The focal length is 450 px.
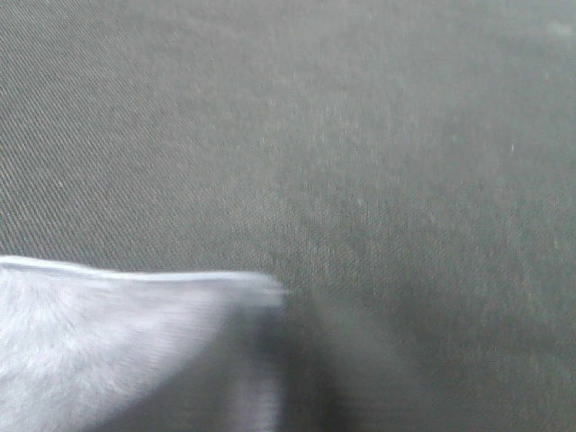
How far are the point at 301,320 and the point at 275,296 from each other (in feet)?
0.049

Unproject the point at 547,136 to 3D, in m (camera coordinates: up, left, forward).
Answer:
(0.042, -0.168, 0.294)

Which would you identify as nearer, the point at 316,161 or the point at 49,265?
the point at 49,265

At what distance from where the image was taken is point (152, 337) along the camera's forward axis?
181 mm

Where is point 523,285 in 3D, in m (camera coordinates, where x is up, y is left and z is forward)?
(-0.042, -0.115, 0.223)

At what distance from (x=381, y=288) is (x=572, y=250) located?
0.114m

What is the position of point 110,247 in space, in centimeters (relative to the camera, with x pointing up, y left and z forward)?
(-2.0, 7.7, 19.7)

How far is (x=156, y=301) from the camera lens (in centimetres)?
19.0

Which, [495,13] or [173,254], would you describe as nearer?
[173,254]

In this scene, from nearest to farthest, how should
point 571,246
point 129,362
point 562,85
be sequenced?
point 129,362
point 571,246
point 562,85

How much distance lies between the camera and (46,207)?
20.2 centimetres

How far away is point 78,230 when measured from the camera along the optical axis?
198 millimetres

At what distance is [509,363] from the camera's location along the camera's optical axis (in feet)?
0.648

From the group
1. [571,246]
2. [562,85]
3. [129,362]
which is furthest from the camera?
[562,85]

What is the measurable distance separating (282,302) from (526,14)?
34.5 cm

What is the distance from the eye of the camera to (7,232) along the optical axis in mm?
192

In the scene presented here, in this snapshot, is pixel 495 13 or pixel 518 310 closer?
pixel 518 310

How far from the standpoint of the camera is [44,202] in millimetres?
204

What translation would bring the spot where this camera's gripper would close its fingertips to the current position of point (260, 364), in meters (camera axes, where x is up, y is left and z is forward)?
(-0.034, 0.011, 0.059)

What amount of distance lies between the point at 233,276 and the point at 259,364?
39 millimetres

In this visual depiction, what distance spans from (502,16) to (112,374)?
0.387m

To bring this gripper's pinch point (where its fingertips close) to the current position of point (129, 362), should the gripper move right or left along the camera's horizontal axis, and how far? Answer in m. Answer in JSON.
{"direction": "left", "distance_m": 0.061}

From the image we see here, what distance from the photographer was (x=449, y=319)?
205mm

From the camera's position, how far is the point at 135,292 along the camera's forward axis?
0.627ft

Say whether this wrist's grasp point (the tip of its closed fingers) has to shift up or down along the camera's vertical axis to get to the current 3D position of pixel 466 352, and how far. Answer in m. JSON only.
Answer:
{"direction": "down", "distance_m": 0.035}

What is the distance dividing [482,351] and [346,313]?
0.061m

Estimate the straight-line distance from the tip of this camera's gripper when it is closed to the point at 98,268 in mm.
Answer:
107
